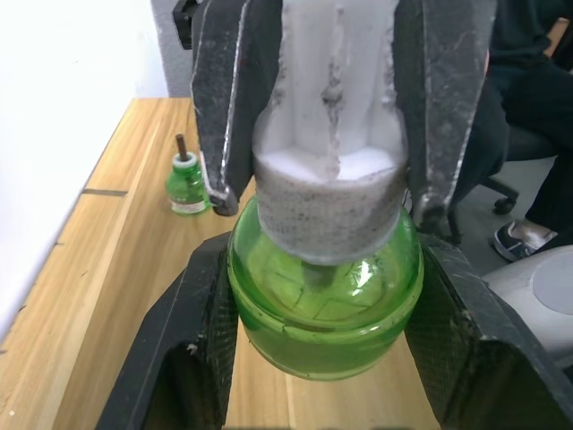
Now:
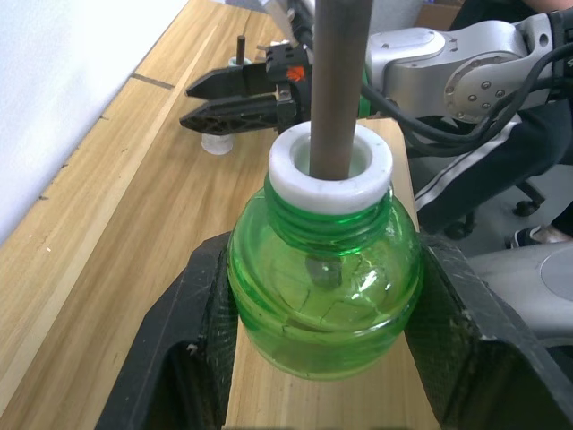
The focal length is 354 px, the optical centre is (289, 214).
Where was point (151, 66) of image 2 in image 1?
[101, 177]
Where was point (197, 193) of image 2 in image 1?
hidden
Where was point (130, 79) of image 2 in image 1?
[81, 195]
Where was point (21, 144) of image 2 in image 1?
out of view
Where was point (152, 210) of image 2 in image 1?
[123, 329]
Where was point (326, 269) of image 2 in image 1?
moved
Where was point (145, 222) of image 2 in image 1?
[118, 344]
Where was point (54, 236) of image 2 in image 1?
[20, 388]
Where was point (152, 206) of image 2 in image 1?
[123, 324]
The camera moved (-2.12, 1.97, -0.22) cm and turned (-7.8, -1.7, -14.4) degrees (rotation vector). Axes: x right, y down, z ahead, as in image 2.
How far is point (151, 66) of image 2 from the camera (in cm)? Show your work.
In image 1: (101, 177)
Lens distortion: small
Without the rotation = (101, 177) rotated by (7.8, 1.7, 14.4) degrees = (130, 83)
Disparity in x = 130 - 151 = -21 px
Pixels from centre = 130 - 289 = -159 px
Depth = (focal length * move right - pixels from centre * move ahead) / disparity = (354 * (-2.12) - (-159) * (-0.22)) / (-21) = (-750.48 - 34.98) / (-21) = -785.46 / (-21) = 37.4 cm
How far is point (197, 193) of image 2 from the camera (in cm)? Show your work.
In image 1: hidden, so can't triangulate
Depth ≈ 28.1 cm
